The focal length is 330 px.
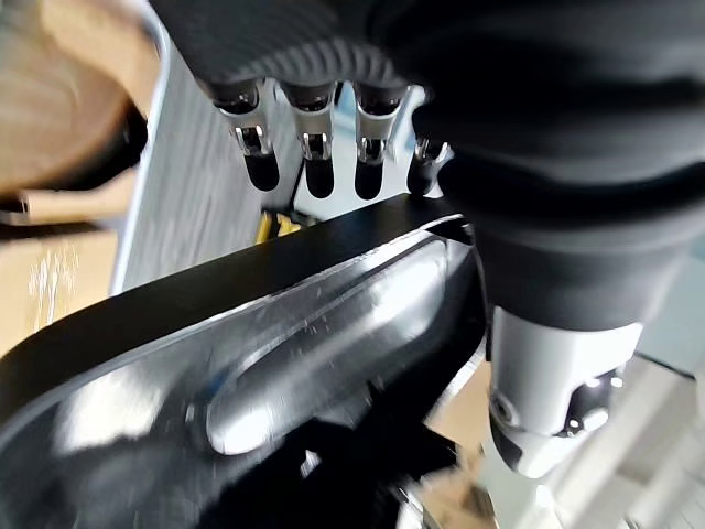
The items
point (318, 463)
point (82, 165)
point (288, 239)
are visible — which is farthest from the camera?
point (82, 165)

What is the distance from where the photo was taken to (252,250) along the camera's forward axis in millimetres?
139

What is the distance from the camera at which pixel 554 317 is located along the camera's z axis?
7.4cm

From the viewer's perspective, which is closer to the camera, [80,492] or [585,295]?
[585,295]

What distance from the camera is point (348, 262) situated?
5.43 inches

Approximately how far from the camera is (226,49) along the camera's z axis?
0.264 feet

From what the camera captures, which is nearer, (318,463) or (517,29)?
(517,29)

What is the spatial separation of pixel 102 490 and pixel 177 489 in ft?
0.150

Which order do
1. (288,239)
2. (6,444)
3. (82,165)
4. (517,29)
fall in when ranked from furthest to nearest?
(82,165)
(288,239)
(6,444)
(517,29)

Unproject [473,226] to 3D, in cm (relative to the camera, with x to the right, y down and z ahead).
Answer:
(2.4, -1.0, 7.3)

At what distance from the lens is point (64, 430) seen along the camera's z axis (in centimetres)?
11.8

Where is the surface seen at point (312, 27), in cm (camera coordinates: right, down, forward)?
(-1.0, -4.9, 6.7)

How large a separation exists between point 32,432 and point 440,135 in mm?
153

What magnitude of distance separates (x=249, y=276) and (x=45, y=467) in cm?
9.7

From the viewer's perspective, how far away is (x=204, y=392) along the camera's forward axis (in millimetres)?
165

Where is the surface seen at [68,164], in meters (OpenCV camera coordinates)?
(-0.268, -0.099, 0.304)

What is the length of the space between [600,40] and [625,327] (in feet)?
0.195

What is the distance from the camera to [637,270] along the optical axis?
0.059m

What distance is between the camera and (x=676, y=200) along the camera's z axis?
5.2 cm

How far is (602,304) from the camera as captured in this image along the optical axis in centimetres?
6.6

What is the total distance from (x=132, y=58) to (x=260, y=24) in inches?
14.07

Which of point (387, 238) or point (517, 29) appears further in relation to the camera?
point (387, 238)

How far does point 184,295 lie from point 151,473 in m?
0.113
